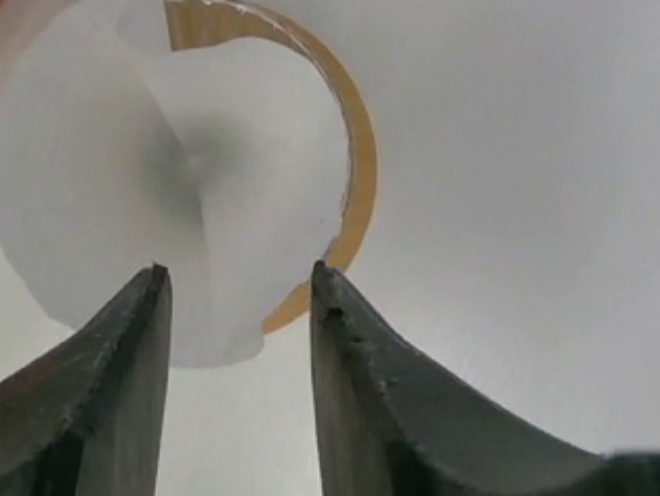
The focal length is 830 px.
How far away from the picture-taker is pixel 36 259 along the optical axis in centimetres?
21.1

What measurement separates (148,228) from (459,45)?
0.758ft

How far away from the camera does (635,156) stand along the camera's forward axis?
0.430m

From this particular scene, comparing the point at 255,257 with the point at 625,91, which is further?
the point at 625,91

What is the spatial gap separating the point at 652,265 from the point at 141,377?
0.383 m

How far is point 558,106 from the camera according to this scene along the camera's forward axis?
1.401ft

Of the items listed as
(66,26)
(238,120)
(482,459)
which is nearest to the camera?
(482,459)

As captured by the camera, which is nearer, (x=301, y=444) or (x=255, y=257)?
(x=255, y=257)

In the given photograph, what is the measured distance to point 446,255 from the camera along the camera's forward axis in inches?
16.80

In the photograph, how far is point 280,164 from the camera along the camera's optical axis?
0.236 m

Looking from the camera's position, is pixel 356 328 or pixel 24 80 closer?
pixel 356 328

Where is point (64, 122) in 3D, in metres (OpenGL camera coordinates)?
(-0.074, 0.035, -0.222)

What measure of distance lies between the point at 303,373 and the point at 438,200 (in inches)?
4.37

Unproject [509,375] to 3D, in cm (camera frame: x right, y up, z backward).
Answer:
(9.0, -6.3, -43.1)

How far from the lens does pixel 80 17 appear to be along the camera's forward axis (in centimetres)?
20.8

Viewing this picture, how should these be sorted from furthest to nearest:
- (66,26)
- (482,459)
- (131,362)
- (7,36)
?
(7,36) → (66,26) → (131,362) → (482,459)

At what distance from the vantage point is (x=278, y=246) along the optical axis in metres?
0.222

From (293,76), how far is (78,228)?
7.3 cm

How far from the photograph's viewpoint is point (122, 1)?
209 millimetres

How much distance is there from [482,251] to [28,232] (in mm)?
267

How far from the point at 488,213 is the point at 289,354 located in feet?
0.407

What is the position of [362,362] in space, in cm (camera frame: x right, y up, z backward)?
(0.4, -1.3, -9.9)

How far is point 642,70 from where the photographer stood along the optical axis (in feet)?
1.406
